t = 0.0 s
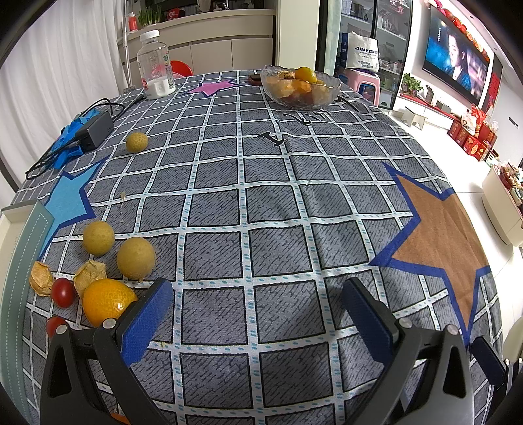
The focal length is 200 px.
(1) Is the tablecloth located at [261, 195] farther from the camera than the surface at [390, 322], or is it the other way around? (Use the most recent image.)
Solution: The tablecloth located at [261, 195].
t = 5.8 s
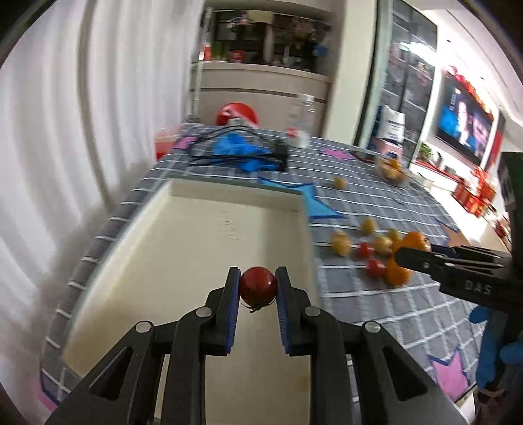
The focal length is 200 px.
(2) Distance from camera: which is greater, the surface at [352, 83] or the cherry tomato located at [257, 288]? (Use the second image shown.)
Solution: The surface at [352, 83].
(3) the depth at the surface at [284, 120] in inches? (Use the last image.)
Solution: Roughly 59.2 inches.
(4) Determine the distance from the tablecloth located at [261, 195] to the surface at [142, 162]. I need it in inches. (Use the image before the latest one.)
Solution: Roughly 5.6 inches.
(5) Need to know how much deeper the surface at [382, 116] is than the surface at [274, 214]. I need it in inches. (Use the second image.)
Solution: Roughly 41.6 inches.
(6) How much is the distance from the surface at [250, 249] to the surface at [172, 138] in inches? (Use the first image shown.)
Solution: Roughly 6.9 inches.
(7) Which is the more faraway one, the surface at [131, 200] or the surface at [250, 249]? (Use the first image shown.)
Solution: The surface at [131, 200].
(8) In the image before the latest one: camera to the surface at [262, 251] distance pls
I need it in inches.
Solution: Roughly 5.0 inches.
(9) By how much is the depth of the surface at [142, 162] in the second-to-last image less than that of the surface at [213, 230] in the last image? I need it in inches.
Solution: 2.6 inches.
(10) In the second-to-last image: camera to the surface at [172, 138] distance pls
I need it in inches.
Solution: Roughly 8.3 inches.
